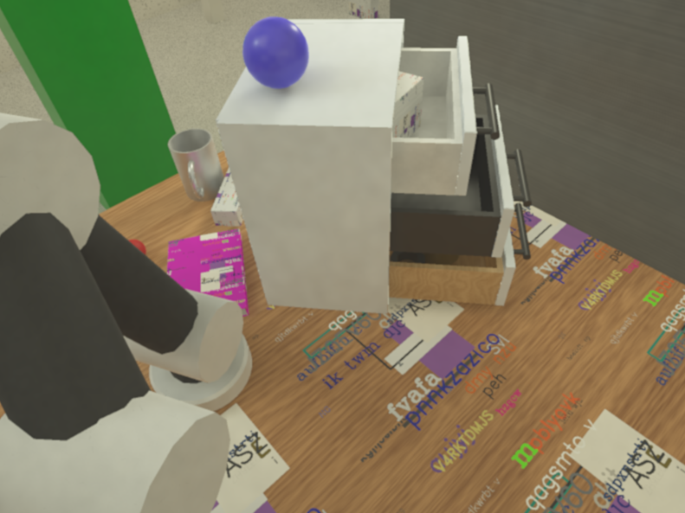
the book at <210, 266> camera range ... 0.762 metres.
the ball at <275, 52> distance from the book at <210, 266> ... 0.381 metres.
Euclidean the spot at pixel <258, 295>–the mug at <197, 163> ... 0.276 metres.
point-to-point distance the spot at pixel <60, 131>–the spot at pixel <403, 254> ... 0.524 metres.
